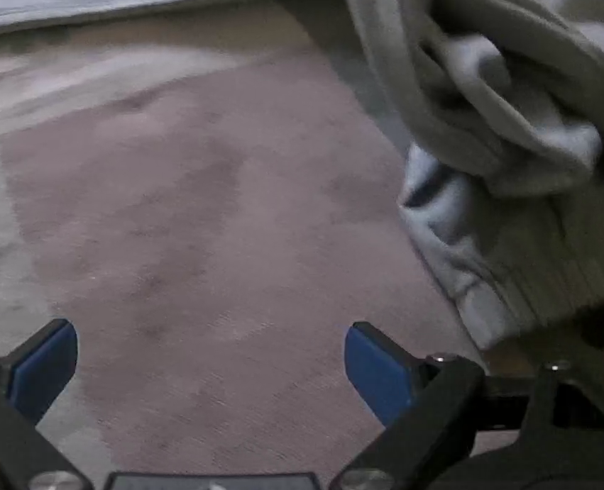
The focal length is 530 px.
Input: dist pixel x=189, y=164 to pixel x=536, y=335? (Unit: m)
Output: about 0.175 m
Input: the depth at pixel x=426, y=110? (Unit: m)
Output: about 0.190 m
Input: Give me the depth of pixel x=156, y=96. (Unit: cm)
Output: about 22.8 cm
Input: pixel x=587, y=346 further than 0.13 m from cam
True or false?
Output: true
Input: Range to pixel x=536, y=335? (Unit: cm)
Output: about 22.6 cm
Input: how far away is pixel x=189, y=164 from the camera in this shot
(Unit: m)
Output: about 0.216 m
